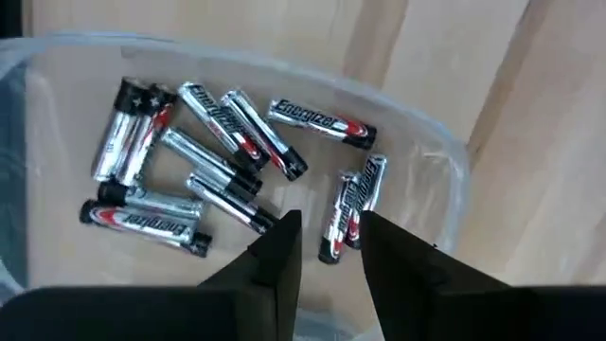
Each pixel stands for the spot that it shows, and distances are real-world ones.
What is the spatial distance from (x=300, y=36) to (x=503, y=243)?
15.3 cm

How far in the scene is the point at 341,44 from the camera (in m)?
0.13

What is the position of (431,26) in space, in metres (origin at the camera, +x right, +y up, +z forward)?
(0.055, 0.065, 0.134)

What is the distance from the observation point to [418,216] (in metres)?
0.16

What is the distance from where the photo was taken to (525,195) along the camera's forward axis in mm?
162

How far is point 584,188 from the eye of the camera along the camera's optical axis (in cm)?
15.9

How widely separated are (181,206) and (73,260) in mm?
78

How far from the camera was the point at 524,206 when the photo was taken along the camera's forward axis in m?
0.16

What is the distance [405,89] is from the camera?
13.9cm

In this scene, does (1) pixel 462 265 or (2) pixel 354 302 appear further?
(2) pixel 354 302

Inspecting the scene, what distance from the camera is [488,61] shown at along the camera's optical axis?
139 mm

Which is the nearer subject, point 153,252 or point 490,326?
point 490,326

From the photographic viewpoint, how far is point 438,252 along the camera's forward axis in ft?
0.24

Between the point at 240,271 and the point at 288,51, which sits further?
the point at 288,51

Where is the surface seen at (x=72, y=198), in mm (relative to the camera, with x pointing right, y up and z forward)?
(-114, -12, 149)

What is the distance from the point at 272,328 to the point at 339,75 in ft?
0.36

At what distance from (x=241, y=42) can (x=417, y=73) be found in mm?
79
